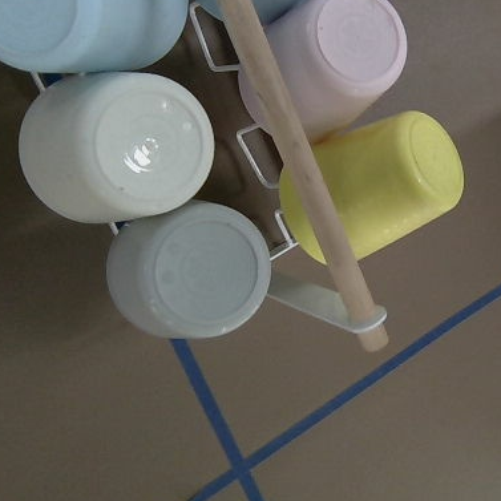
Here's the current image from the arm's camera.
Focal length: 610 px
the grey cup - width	7.4 cm.
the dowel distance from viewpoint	25.8 cm.
